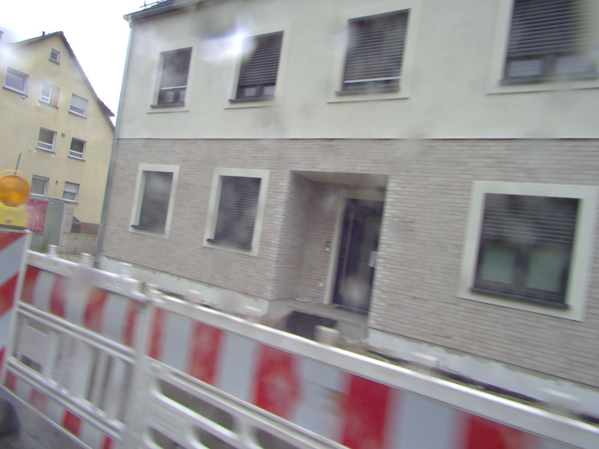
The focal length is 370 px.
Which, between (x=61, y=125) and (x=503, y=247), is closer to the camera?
(x=503, y=247)

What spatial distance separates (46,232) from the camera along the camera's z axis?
11.7 m

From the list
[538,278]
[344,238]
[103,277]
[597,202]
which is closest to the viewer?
[597,202]

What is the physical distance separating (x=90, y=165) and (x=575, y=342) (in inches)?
1105

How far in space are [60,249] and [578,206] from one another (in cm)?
1351

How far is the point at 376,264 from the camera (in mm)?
7235

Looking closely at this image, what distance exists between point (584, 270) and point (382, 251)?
2573 millimetres

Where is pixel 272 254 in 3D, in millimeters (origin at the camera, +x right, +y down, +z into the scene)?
(-512, 558, 6941)

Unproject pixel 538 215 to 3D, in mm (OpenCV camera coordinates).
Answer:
(3258, -113, 5124)

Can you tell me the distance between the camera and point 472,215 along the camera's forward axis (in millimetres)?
5379

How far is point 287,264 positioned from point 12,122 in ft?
74.2

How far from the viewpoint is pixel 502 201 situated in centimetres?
533

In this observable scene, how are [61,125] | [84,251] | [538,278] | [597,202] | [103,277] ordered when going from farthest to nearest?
[61,125]
[84,251]
[103,277]
[538,278]
[597,202]

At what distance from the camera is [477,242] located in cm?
533

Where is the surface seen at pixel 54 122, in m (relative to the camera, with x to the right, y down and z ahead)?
(-15.54, -6.25, 23.23)

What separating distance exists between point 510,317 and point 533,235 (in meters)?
1.12

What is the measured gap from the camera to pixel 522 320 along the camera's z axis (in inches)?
195

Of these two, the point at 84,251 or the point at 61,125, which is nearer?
the point at 84,251

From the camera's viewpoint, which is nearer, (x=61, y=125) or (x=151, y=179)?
(x=151, y=179)

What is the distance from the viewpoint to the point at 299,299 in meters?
7.51

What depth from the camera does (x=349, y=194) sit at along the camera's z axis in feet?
24.5

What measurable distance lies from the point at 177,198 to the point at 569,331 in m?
7.37

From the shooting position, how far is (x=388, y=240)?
5.90 meters
